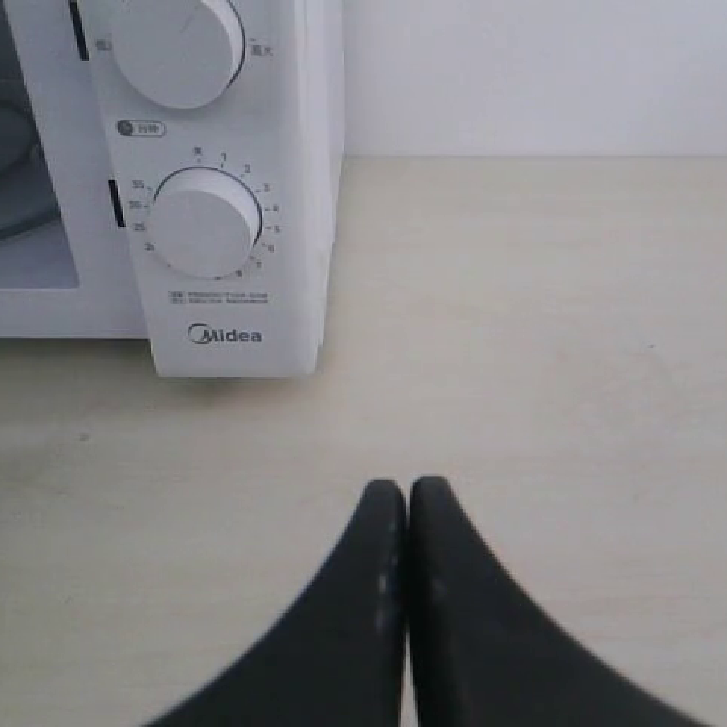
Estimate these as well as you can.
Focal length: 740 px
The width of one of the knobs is 44 mm.
